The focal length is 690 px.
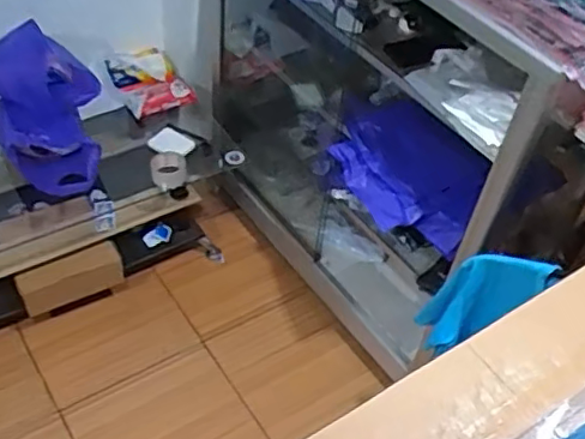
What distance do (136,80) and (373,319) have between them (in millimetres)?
932

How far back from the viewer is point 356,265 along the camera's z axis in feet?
6.317

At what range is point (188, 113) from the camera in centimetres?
204.8

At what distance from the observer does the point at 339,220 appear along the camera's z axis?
197.1cm

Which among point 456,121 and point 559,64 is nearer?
point 559,64

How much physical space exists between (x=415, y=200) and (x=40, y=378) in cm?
103.4

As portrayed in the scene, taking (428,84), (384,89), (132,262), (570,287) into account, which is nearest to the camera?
(570,287)

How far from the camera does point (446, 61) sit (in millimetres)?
1402

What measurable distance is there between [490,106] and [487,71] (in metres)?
0.103

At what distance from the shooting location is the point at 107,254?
176.8 cm

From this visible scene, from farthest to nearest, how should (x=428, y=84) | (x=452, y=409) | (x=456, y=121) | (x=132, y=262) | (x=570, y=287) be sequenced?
(x=132, y=262) → (x=428, y=84) → (x=456, y=121) → (x=570, y=287) → (x=452, y=409)

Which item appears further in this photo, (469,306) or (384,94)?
(384,94)

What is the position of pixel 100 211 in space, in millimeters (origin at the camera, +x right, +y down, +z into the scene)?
(-492, -19, 1784)

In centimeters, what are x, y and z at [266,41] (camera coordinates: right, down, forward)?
(-7.8, -54.5, 214.2)

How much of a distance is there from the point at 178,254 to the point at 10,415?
23.95 inches

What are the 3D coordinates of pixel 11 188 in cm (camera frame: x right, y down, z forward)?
(-74.6, -8.0, 186.2)

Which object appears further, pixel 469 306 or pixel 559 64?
pixel 469 306

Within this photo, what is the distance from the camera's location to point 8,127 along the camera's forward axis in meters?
1.627

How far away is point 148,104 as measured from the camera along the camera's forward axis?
1923 millimetres

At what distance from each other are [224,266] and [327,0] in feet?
2.742

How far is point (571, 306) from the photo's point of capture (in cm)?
76.8

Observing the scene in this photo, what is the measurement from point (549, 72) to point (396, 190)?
0.457 m

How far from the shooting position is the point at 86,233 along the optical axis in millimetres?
1741
